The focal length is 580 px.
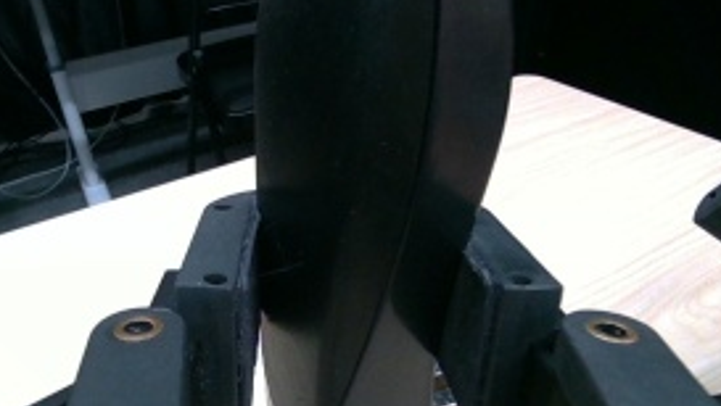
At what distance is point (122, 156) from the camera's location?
187.8cm

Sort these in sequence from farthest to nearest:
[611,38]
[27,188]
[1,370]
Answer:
1. [27,188]
2. [611,38]
3. [1,370]

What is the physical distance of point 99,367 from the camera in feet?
0.203

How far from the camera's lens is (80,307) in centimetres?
36.7

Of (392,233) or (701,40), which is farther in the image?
(701,40)

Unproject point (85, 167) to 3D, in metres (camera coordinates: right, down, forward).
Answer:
(-0.811, -0.107, 1.629)

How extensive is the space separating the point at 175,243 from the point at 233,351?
37.1 cm

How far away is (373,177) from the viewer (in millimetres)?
77

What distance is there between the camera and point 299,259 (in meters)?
0.087

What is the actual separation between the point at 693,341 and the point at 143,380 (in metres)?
0.364

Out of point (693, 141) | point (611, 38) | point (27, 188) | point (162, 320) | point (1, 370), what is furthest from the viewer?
point (27, 188)

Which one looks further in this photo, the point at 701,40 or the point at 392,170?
the point at 701,40

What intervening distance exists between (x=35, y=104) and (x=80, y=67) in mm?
351

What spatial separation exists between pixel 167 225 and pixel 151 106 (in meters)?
1.874

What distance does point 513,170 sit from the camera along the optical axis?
51.6 centimetres

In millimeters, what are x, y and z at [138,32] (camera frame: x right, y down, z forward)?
(-752, -576, 1913)

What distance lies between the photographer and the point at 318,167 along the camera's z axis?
3.16 inches

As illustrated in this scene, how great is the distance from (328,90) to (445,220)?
25 millimetres

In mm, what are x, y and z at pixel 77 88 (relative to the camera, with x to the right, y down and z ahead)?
(-800, -326, 1572)

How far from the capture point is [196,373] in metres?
0.077

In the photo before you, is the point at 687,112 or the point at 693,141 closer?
the point at 693,141

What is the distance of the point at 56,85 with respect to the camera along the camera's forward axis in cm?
149.8

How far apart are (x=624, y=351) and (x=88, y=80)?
5.731 feet
